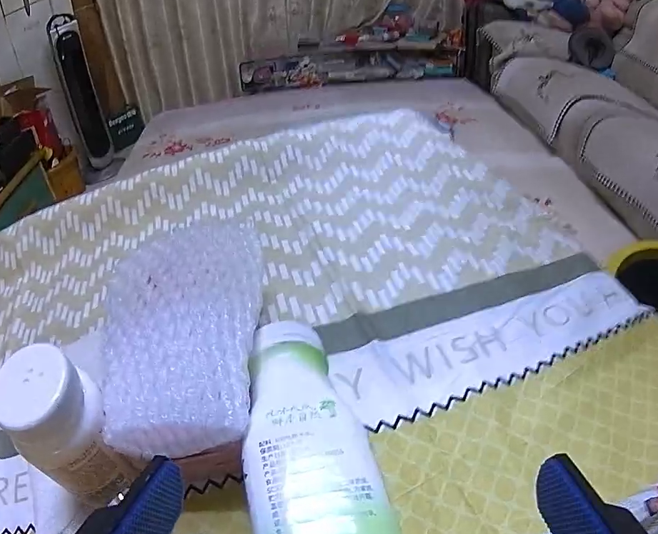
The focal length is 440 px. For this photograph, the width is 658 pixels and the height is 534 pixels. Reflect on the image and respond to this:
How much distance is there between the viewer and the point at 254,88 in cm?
237.2

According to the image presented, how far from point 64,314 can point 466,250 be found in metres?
0.296

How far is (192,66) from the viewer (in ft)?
8.107

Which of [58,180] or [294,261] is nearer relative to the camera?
[294,261]

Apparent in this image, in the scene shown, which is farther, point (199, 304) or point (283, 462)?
point (199, 304)

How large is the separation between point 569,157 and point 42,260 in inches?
64.17

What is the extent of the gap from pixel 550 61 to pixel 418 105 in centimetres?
67.0

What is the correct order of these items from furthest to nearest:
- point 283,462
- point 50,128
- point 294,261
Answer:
point 50,128 > point 294,261 > point 283,462

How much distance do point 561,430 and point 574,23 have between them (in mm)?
2363

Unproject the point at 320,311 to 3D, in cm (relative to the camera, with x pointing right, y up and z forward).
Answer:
(-0.5, -2.7, 26.3)

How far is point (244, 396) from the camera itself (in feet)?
0.528

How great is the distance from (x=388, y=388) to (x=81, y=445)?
0.150 metres

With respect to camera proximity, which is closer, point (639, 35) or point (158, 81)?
point (639, 35)

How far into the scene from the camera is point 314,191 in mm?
369

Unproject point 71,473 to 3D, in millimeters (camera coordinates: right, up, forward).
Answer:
(-107, -78, 141)

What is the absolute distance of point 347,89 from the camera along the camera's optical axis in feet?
7.275

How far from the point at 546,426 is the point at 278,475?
14.0cm

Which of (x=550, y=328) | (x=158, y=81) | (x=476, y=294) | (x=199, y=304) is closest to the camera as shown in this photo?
(x=199, y=304)

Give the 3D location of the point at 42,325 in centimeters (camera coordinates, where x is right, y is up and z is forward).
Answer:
(-21.6, -3.4, 27.8)

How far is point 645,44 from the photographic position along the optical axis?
148.1 cm

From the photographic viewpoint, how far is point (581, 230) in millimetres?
1162

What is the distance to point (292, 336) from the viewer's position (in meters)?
0.201

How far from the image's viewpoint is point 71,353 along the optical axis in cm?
24.0
